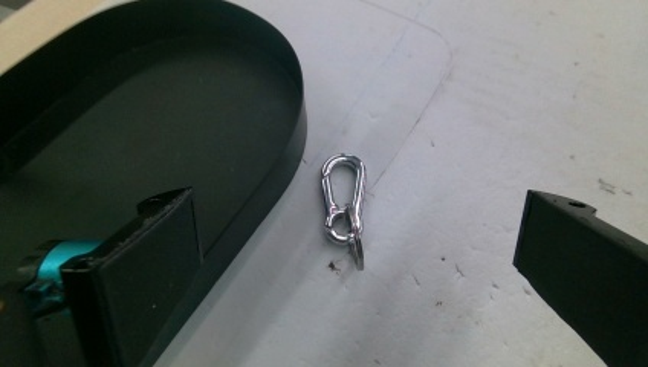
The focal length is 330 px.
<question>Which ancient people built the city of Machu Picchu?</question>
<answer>The Inca built Machu Picchu in what is now Peru.</answer>
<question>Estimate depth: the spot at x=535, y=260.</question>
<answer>The spot at x=535, y=260 has a depth from the camera of 88 mm.</answer>
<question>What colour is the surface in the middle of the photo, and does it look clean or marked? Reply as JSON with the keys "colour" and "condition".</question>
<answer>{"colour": "white", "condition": "marked"}</answer>
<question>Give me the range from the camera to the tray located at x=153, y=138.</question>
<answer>In camera coordinates, the tray located at x=153, y=138 has a depth of 188 mm.</answer>
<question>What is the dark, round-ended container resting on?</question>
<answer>A scuffed white surface</answer>
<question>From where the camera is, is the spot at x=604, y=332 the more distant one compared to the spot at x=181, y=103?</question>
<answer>no</answer>
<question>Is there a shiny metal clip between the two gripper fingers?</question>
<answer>Yes, there is.</answer>
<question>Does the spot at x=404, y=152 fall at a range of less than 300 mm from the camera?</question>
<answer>yes</answer>
